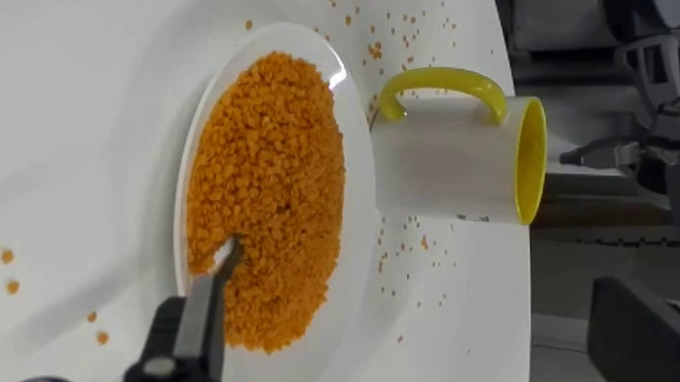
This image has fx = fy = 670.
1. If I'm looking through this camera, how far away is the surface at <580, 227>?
Roughly 2766 millimeters from the viewpoint.
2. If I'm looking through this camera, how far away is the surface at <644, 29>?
Roughly 1484 millimeters from the viewpoint.
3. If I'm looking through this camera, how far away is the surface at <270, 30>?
Roughly 303 millimeters from the viewpoint.
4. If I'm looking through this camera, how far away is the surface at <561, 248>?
Roughly 2682 millimeters from the viewpoint.
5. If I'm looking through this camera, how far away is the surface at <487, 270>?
Roughly 730 millimeters from the viewpoint.
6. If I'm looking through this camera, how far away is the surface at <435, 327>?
Roughly 586 millimeters from the viewpoint.
